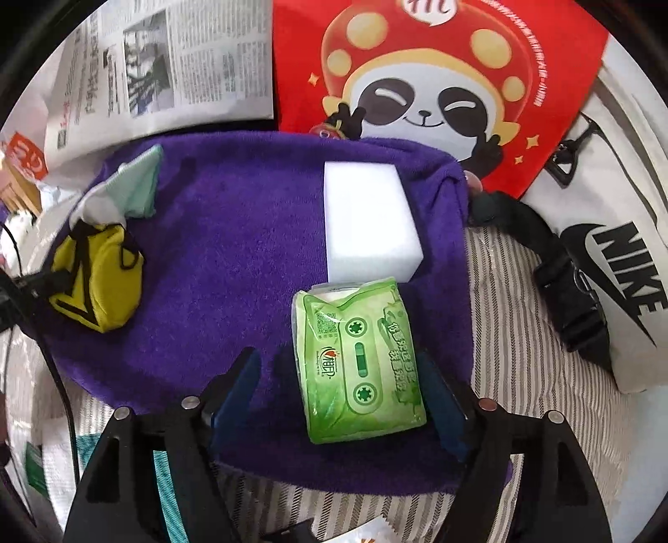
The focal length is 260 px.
the towel at <226, 251> distance from lens (m): 0.16
the tissue pack at <359, 364> grasp width (m): 0.05
